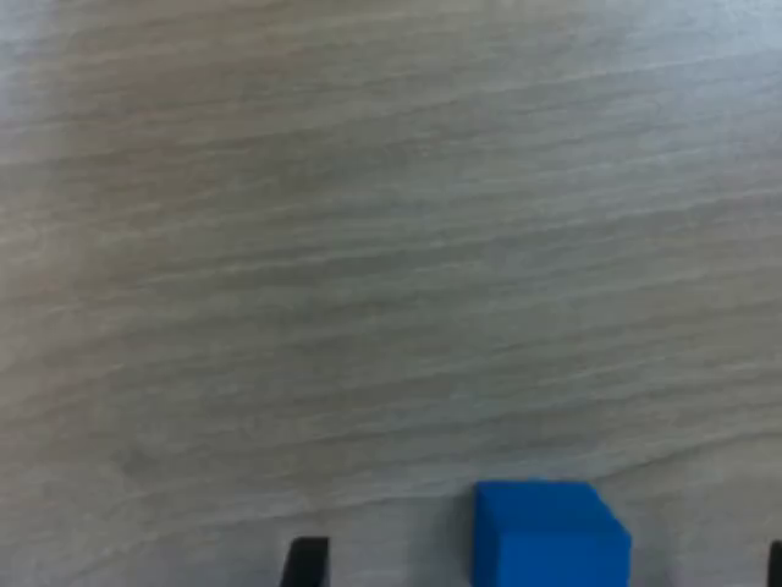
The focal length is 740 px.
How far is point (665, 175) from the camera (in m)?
0.159
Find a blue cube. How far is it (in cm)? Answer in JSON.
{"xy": [544, 532], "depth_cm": 14.2}
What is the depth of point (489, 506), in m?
0.153
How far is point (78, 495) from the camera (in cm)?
16.1
